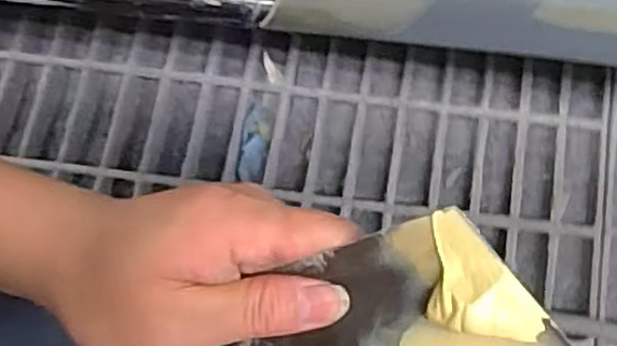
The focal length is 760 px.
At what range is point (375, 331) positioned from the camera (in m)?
0.262

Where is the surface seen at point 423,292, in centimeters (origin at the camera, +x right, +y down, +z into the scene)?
(3.8, 4.0, 24.8)

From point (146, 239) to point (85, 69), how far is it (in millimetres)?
602

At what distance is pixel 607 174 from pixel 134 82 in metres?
0.480

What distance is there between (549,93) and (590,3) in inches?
17.70

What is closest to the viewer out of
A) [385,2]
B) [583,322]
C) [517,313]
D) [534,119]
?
[517,313]

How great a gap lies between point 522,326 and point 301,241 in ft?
0.254

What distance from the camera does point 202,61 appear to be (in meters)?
0.824

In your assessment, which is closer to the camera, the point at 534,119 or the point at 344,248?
the point at 344,248

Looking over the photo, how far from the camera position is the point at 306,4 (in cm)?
38.1

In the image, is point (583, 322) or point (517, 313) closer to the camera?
point (517, 313)

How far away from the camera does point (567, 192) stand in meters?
0.719

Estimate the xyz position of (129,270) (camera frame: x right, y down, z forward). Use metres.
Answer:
(-0.055, 0.031, 0.246)

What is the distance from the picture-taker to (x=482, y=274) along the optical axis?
235mm

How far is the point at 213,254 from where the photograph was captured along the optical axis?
25.1 cm

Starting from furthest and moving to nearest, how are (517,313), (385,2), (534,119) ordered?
(534,119), (385,2), (517,313)

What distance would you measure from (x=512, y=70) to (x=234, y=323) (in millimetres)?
570

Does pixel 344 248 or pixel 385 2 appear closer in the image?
pixel 344 248

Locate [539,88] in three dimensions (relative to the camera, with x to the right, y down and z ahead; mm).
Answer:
(237, -87, 762)

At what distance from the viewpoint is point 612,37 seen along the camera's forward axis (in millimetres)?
355

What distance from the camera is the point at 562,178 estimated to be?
0.721m

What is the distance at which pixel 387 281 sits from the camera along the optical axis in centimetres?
25.3

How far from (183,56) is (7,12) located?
188 mm
